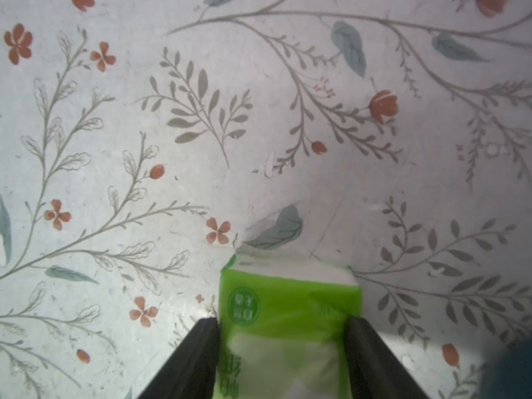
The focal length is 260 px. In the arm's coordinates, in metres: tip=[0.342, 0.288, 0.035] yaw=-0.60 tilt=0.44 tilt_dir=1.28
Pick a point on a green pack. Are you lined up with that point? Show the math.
Green pack: pixel (283, 369)
Going straight down, the gripper lands at: (282, 334)
Offset right in the picture: about 0.001 m
Offset up in the picture: about -0.010 m
Picture right, in the arm's axes = (cos(yaw), sin(yaw)) = (cos(-0.60), sin(-0.60)) = (0.825, -0.565)
Picture up, in the arm's axes = (-sin(yaw), cos(yaw)) = (0.565, 0.825)
Move = offset right * picture right + offset up * picture up = 0.001 * (0.825, -0.565) + (-0.010) * (0.565, 0.825) = (-0.005, -0.009) m
New position = tip + move = (0.342, 0.288) + (-0.005, -0.009) = (0.337, 0.279) m
Distance to move = sqrt((-0.005)^2 + (-0.009)^2) = 0.010 m
Lined up (within 0.02 m)? 0.010 < 0.02, so yes
